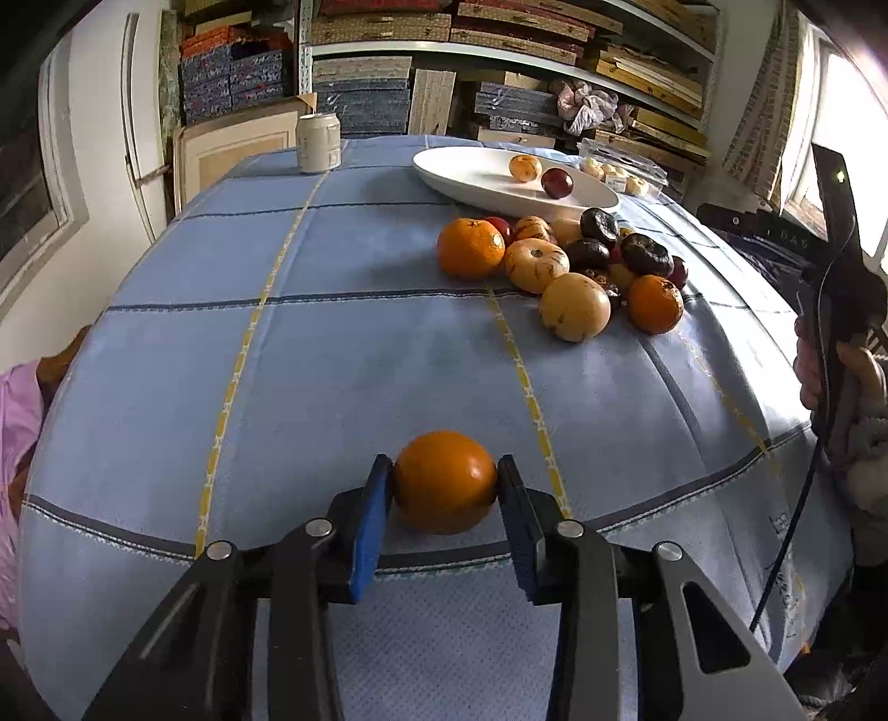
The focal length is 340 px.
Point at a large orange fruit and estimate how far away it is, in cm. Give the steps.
Pixel: (445, 474)
Edges: (393, 482), (495, 482)
Span in pixels = 495 - 393 = 102 px
Physical span: about 3.4 cm
Depth = focal length * physical span / span in pixels = 340 * 3.4 / 102 = 11.3 cm
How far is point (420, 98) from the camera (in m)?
1.043
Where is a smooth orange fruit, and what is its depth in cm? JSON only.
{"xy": [655, 304], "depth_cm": 20.5}
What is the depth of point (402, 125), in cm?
112.2
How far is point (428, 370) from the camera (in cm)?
18.0
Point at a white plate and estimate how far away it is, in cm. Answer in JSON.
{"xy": [473, 176], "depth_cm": 39.7}
